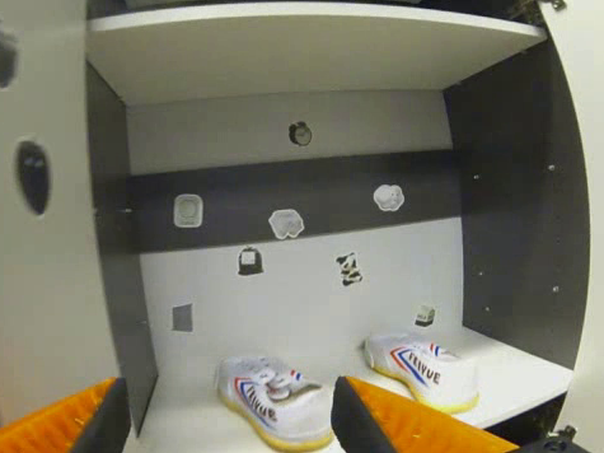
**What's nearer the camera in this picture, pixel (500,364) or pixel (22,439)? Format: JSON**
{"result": "pixel (22,439)"}

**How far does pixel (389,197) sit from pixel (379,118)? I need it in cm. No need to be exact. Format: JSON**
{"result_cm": 12}

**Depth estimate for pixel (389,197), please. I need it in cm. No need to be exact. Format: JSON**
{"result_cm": 55}

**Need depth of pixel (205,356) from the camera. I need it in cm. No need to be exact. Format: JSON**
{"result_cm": 54}

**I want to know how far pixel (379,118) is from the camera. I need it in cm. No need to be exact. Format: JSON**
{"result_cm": 54}

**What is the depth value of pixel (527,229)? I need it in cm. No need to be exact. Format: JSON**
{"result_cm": 49}

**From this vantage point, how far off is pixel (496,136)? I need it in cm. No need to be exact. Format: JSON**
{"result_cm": 52}

